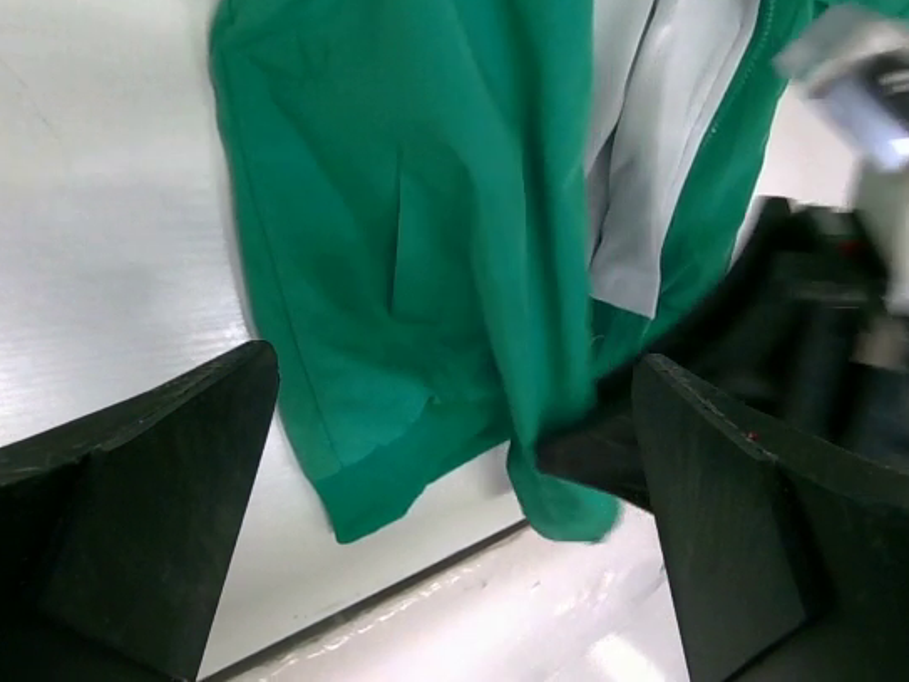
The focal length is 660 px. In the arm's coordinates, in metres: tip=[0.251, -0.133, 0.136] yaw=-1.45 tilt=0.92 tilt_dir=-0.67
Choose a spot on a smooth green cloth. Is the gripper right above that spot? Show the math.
Smooth green cloth: pixel (400, 52)
Where the gripper would land: (225, 257)
Offset right in the picture ≈ 0.047 m
Offset up in the picture ≈ 0.070 m
Picture right, in the arm's axes = (cos(yaw), sin(yaw)) = (cos(-1.45), sin(-1.45)) = (0.121, -0.993)
Picture up, in the arm's axes = (-sin(yaw), cos(yaw)) = (0.993, 0.121)
Move = offset right × picture right + offset up × picture up = 0.047 × (0.121, -0.993) + 0.070 × (0.993, 0.121) = (0.075, -0.038) m
Target = tip + move = (0.251, -0.133) + (0.075, -0.038) = (0.326, -0.171) m
Length of the move = √(0.075² + (-0.038)²) = 0.084 m
Lined up (within 0.02 m)? 0.084 ≥ 0.02, so no
